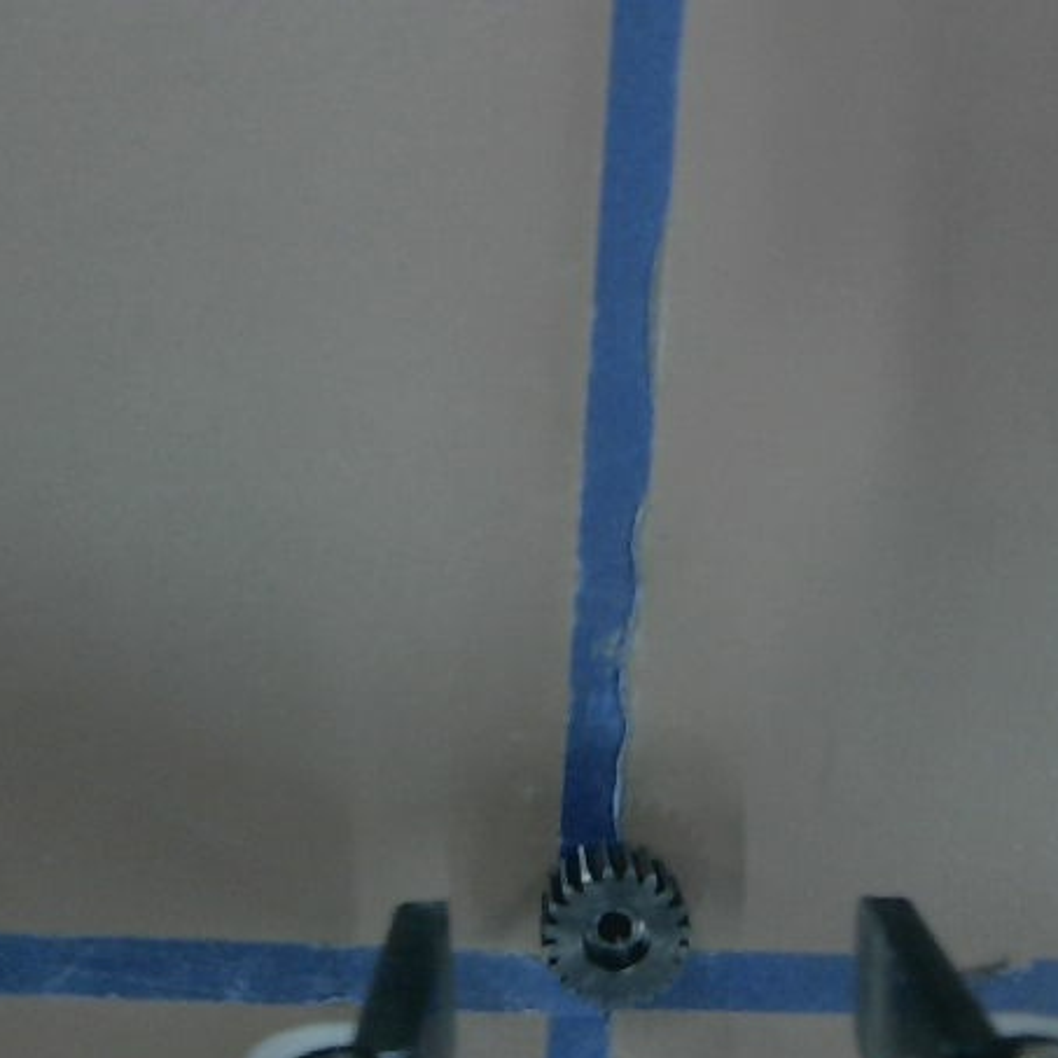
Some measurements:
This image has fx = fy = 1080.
> What's the camera depth reading for the small black bearing gear? No need to be exact.
About 160 mm.
> Is the small black bearing gear more than 10 mm in width? (yes/no)
Yes.
